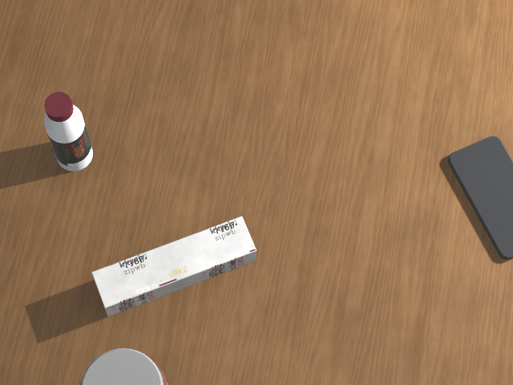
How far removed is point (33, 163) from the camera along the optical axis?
1485 mm

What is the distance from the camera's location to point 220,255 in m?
1.41

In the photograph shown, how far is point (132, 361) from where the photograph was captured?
4.112 ft

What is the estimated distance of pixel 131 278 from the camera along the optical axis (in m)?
1.40

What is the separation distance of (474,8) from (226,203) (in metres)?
0.40

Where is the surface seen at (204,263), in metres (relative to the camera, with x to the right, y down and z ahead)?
(-0.058, 0.079, 1.402)

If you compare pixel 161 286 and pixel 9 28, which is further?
pixel 9 28

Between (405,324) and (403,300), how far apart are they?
2.8cm

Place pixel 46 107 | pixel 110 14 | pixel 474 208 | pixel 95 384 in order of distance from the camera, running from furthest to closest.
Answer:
1. pixel 110 14
2. pixel 474 208
3. pixel 46 107
4. pixel 95 384

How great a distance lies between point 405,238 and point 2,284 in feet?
1.52

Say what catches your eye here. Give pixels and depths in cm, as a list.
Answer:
- bottle (67, 132): 138.6 cm

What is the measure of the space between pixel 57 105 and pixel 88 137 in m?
0.10

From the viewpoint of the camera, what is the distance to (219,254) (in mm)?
1406

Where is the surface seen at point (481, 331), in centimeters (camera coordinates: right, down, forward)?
(25.3, 15.6, 141.4)

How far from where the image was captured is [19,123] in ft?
4.93

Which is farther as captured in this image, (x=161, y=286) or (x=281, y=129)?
(x=281, y=129)

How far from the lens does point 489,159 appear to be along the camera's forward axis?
1.48 metres

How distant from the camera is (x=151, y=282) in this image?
1.39 metres
